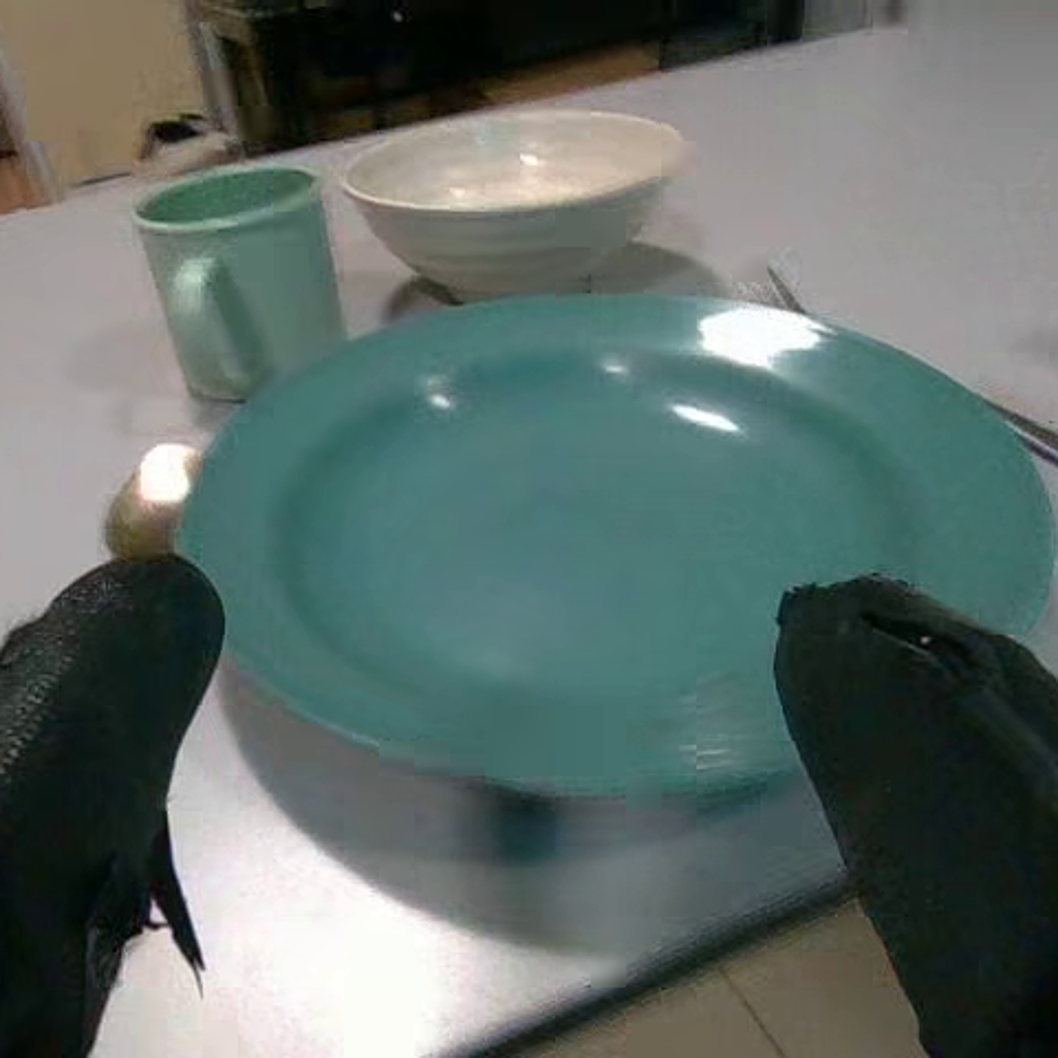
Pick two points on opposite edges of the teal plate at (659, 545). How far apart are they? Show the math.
Actual size ≈ 21.1 cm
Edge pixels: (179, 545), (1054, 545)
Apparent size = 1054 − 179 = 875 px
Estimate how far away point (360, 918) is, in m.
0.187
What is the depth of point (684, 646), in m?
0.225
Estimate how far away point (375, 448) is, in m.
0.300
